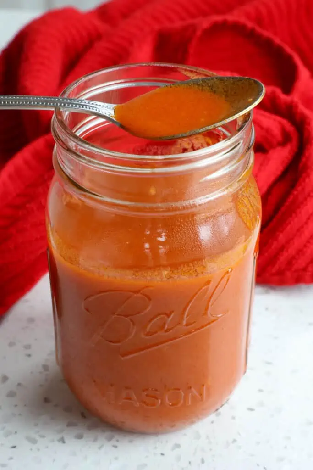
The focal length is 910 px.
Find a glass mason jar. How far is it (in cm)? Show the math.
Position in the image: (151, 258)
Edge pixels: (139, 66), (159, 430)
Span in pixels = √((159 − 139)² + (430 − 66)²) = 365 px
Actual span ≈ 13.6 cm
Distance from the camera = focal length × actual span ÷ span in pixels = 910 × 13.6 ÷ 365 = 33.9 cm
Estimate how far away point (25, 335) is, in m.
0.423
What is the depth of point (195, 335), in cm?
34.5
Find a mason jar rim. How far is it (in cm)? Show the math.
Position in the image: (130, 156)
Edge pixels: (53, 121), (241, 134)
Span in pixels = √((241 − 53)² + (134 − 121)²) = 188 px
Actual span ≈ 6.6 cm
Distance from the camera = focal length × actual span ÷ span in pixels = 910 × 6.6 ÷ 188 = 31.9 cm
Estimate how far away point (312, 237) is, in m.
0.445
